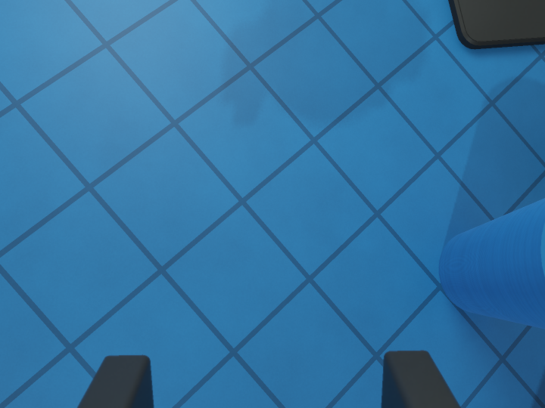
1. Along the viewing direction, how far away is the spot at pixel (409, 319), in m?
0.284
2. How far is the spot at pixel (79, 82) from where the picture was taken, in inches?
10.4
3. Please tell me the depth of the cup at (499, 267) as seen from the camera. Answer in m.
0.233
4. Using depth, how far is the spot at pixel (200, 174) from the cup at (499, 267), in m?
0.153
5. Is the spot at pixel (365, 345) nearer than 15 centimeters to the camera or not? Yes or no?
no
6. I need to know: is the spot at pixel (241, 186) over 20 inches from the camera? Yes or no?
no
